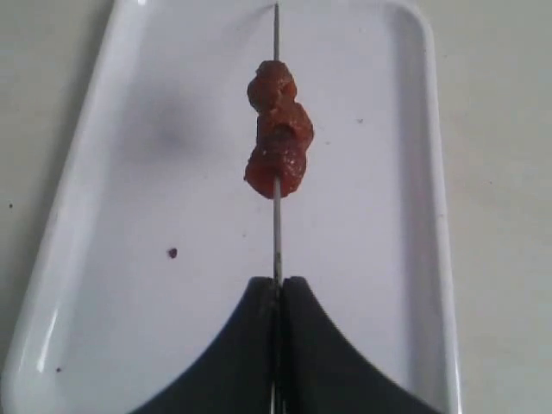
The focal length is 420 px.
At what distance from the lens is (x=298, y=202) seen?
223mm

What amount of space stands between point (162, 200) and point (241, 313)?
140 mm

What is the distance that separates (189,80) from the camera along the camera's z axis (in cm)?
25.0

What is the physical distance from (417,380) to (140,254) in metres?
0.142

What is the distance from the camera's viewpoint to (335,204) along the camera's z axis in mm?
223

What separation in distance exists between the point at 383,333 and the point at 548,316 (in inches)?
3.16

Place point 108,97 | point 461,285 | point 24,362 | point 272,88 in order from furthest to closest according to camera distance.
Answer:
1. point 108,97
2. point 461,285
3. point 24,362
4. point 272,88

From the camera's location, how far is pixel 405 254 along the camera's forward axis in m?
0.213

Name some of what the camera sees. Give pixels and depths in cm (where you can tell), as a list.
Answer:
- small dark crumb (172,252): 21.3 cm
- white tray (129,216): 21.8 cm
- metal skewer (277,234)

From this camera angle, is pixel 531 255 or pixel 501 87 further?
pixel 501 87

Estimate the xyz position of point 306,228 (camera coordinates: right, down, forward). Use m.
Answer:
(0.016, 0.019, 0.218)

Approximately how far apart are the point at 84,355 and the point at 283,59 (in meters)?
0.189

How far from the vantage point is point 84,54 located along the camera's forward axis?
256 millimetres

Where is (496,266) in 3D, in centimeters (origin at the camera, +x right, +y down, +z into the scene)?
(11.0, 3.7, 21.3)

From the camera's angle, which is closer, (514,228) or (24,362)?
(24,362)

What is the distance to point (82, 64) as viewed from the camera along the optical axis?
254 millimetres

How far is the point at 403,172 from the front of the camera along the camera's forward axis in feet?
0.757

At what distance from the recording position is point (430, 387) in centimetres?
18.8
